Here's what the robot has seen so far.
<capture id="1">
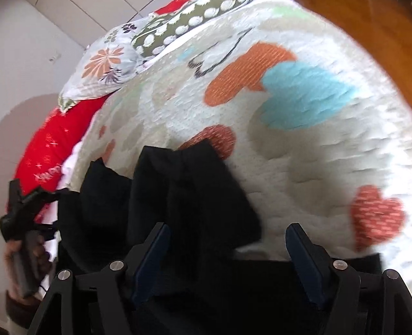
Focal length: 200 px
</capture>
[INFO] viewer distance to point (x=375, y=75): 153 mm
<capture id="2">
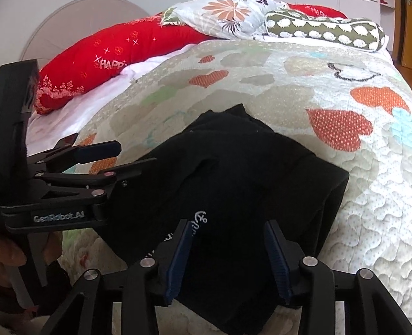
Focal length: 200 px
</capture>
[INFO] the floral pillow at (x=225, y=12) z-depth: 595 mm
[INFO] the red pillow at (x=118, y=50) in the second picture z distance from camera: 678 mm
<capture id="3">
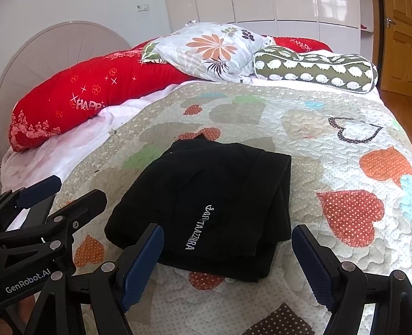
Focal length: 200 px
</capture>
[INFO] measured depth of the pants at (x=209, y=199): 222 mm
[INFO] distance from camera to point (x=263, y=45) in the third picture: 729 mm
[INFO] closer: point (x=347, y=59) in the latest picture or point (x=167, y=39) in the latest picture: point (x=347, y=59) in the latest picture
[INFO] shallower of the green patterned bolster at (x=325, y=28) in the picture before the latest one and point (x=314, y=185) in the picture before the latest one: point (x=314, y=185) in the picture before the latest one
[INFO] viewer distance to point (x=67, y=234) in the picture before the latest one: 226 mm
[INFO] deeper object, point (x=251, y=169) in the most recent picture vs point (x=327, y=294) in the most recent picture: point (x=251, y=169) in the most recent picture
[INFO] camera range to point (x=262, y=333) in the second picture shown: 103 mm
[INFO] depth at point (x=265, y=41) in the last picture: 737 mm
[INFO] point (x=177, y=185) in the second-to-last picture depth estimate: 170 mm
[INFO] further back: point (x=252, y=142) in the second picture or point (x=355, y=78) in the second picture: point (x=355, y=78) in the second picture
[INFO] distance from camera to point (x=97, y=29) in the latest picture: 1266 mm
